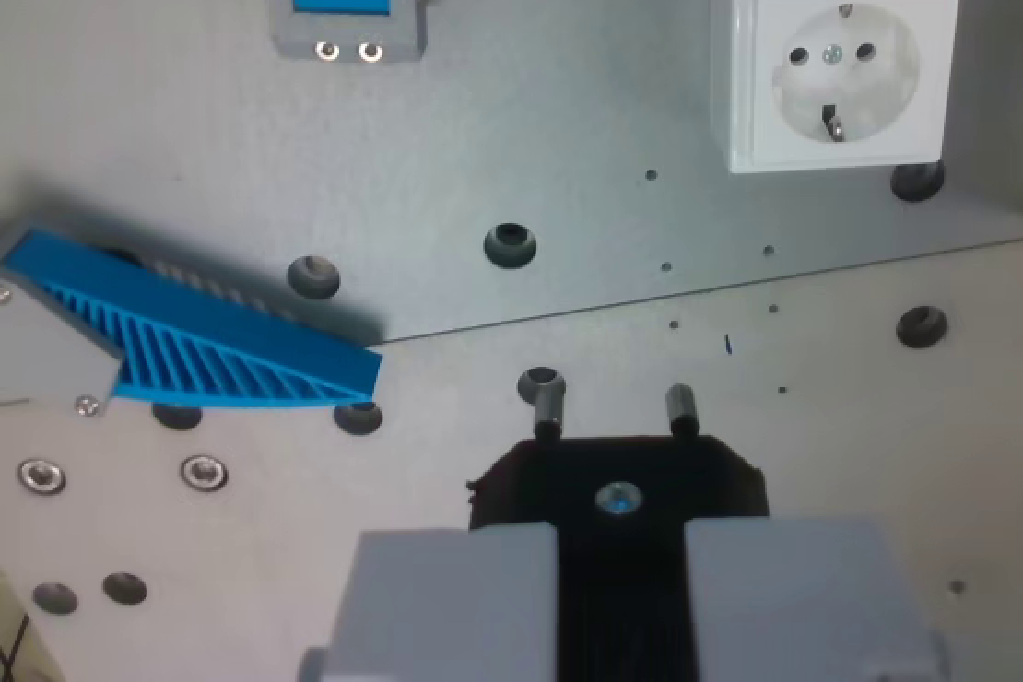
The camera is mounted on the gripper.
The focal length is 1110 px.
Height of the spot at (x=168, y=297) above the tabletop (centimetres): 2
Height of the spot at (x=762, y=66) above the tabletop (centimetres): 5
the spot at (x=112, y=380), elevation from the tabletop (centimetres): 4
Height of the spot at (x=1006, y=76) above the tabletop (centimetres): 0
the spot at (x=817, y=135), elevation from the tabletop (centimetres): 5
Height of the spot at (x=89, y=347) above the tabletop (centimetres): 4
